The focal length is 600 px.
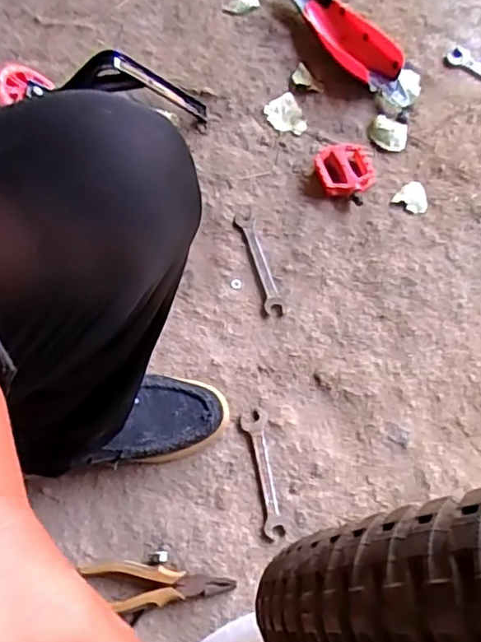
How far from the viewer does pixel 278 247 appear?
2.700ft

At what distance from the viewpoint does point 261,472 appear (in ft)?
2.321

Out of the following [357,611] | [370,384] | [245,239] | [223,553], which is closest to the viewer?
[357,611]

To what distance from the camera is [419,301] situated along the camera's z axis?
774 millimetres

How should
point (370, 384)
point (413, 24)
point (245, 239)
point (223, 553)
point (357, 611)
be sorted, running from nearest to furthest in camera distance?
1. point (357, 611)
2. point (223, 553)
3. point (370, 384)
4. point (245, 239)
5. point (413, 24)

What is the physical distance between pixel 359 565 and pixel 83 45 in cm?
97.9

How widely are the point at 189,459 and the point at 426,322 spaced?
1.133 ft

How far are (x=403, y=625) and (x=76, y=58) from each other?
3.213ft

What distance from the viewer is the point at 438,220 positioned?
0.820 meters

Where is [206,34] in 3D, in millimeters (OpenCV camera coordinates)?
(-55, -461, 977)

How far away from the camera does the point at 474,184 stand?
0.832 metres

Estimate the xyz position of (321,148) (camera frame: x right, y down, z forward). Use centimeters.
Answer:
(11.8, -25.0, 87.5)

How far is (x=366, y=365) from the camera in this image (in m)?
0.748

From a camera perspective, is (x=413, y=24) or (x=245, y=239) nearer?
(x=245, y=239)

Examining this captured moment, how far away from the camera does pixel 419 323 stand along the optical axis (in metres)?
0.766

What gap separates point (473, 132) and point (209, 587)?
2.305 ft

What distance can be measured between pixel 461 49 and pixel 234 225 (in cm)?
43.3

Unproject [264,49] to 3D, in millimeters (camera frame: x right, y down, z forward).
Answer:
(38, -424, 950)

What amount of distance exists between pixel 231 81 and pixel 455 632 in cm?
89.9

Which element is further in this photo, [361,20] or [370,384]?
[361,20]

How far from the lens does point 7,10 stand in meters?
0.980

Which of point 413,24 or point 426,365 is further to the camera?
point 413,24

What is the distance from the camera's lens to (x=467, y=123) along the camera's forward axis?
2.848 ft
